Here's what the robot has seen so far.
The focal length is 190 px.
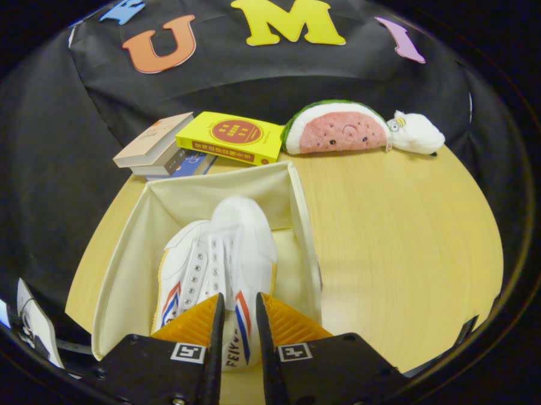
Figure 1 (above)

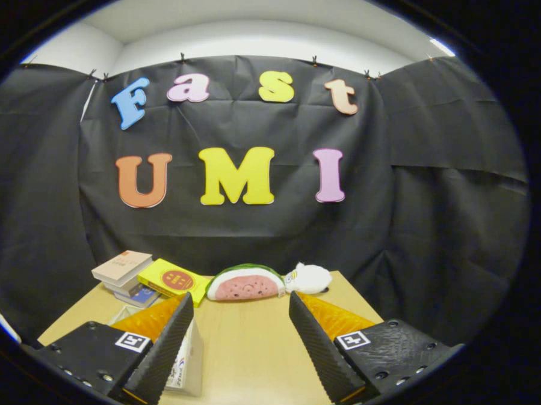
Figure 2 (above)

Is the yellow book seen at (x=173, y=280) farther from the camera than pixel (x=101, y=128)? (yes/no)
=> no
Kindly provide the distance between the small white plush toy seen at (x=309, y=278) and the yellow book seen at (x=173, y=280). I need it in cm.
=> It's about 51.4 cm.
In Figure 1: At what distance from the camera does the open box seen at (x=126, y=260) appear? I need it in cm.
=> Close to 16.3 cm.
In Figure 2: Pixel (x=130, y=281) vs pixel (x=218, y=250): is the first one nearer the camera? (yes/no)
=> yes
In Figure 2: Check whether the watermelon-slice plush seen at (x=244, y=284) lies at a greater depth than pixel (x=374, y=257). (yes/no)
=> no
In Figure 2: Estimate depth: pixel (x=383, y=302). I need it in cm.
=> 90.0 cm, roughly.
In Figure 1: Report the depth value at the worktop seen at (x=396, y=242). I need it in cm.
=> Looks like 28.4 cm.
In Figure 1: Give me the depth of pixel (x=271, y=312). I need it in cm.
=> About 10.7 cm.
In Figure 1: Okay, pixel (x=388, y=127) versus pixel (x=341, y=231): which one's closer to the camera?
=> Closer: pixel (x=341, y=231)
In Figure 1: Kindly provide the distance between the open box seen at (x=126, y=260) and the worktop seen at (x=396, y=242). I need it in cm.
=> approx 40.6 cm
